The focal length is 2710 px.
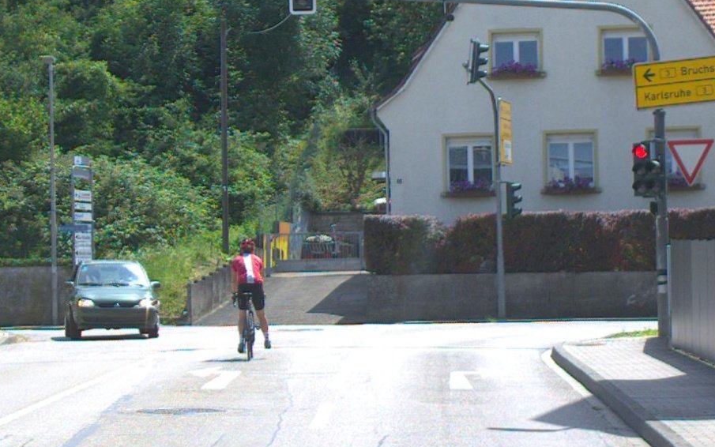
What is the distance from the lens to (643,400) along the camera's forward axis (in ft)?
85.7

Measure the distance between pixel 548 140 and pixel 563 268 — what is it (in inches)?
248

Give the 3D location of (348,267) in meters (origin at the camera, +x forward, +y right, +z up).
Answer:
(76.80, -0.26, -1.24)

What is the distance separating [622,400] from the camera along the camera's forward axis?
2783 cm

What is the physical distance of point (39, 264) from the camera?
66.1m

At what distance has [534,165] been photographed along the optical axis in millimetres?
69423

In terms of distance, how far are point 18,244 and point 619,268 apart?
1517 centimetres

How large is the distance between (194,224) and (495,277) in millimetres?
13588

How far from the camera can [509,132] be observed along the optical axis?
69.6 metres

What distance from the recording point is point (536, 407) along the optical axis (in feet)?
86.3

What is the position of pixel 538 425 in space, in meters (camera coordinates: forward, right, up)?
(24.29, 1.62, -1.80)

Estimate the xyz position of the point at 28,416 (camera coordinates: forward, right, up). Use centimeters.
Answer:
(2505, -305, -179)

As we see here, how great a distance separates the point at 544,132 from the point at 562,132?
43 centimetres

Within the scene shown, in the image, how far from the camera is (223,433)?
75.9 ft

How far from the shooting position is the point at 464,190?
69.5 metres

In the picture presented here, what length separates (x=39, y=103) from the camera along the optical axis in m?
71.7
